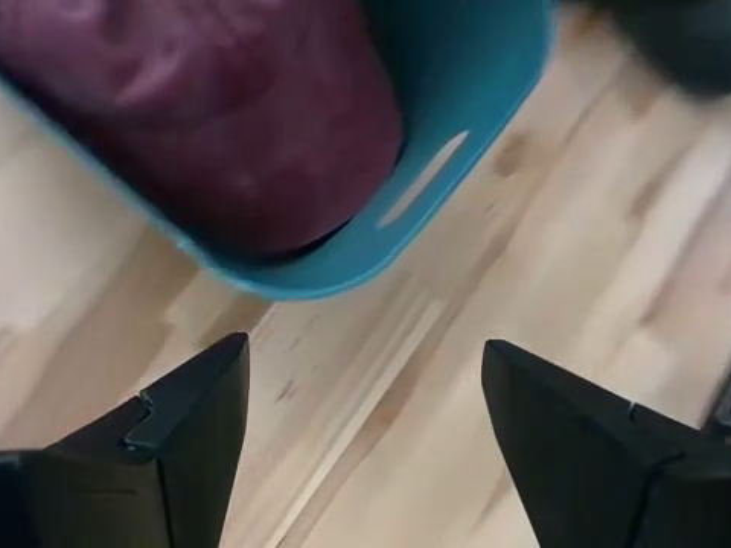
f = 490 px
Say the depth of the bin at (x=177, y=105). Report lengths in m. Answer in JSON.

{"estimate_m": 0.193}

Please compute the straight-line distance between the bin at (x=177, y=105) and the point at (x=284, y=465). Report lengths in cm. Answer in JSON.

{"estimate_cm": 20.1}

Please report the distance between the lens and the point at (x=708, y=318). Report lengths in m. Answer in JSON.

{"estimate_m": 0.390}

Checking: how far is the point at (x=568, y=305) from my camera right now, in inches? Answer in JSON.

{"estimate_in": 13.8}

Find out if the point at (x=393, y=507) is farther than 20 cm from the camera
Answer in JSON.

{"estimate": true}

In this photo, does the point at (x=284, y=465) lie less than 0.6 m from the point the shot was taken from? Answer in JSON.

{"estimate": true}

